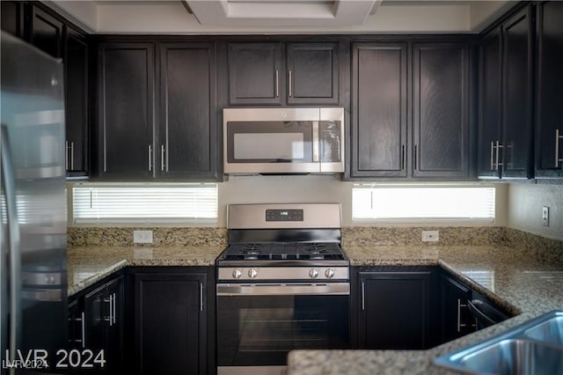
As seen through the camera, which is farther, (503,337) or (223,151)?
(223,151)

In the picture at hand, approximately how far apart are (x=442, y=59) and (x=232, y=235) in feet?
6.19

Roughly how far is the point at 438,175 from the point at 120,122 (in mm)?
2147

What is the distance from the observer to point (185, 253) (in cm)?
284

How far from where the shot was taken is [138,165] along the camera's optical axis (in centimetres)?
289

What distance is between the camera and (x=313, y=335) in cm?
264

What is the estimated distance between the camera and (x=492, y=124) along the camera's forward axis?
2.66 meters

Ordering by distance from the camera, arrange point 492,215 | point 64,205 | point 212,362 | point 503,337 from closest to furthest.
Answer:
point 503,337, point 64,205, point 212,362, point 492,215

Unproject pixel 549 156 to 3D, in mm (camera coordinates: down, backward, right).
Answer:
(-146, -2023, 1254)

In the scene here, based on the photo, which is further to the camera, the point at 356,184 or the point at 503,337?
the point at 356,184

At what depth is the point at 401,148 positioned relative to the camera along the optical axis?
2.89 m

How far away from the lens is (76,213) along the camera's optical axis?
126 inches

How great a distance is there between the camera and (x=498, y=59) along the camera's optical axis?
258 cm

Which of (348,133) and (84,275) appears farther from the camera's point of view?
(348,133)

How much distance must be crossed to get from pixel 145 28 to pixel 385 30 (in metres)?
1.57

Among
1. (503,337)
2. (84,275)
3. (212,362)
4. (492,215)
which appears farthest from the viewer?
(492,215)

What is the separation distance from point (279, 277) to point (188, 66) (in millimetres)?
1503

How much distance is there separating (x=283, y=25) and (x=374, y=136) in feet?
3.04

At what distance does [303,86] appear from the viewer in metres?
2.88

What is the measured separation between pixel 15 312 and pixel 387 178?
223 cm

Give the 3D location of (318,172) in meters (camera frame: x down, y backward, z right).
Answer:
(-0.10, -2.84, 0.25)

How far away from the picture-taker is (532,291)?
1.85m

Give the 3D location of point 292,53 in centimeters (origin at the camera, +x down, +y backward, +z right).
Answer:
(-89, -288, 7)
